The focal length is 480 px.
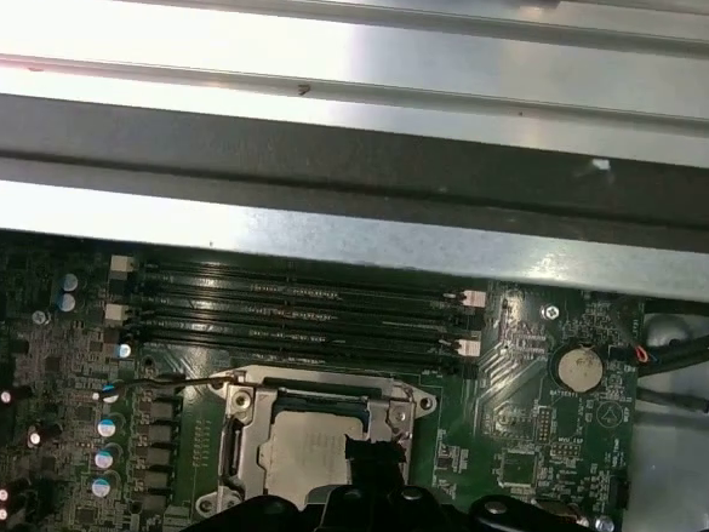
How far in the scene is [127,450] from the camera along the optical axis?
0.704ft

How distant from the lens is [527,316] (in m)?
0.222

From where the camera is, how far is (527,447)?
0.221 m

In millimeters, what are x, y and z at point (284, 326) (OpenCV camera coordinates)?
(-32, 27, 217)

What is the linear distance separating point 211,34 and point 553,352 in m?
0.229

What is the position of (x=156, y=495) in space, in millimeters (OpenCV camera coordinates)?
(-89, 103, 210)

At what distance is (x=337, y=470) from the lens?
210mm

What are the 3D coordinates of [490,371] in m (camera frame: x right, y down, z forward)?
(0.063, 0.049, 0.221)

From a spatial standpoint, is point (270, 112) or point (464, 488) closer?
point (464, 488)

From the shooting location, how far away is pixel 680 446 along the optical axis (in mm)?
239

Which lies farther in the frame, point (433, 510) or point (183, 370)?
point (183, 370)

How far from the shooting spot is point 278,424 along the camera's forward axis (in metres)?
0.209

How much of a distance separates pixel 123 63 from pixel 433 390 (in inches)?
8.74

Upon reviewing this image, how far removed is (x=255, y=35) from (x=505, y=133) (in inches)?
5.37

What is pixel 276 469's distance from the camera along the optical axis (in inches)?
8.25

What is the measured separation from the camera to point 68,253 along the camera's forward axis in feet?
0.708

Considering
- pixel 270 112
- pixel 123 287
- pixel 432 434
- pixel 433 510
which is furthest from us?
pixel 270 112

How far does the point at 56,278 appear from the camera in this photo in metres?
0.215

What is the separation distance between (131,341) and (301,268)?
0.266ft

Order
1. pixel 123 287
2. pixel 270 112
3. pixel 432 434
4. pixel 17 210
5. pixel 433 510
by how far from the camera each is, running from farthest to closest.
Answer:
pixel 270 112 > pixel 432 434 > pixel 123 287 > pixel 17 210 > pixel 433 510

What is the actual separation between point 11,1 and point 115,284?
157 mm

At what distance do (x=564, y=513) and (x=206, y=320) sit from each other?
0.183m

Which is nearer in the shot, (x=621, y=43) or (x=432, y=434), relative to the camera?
(x=432, y=434)
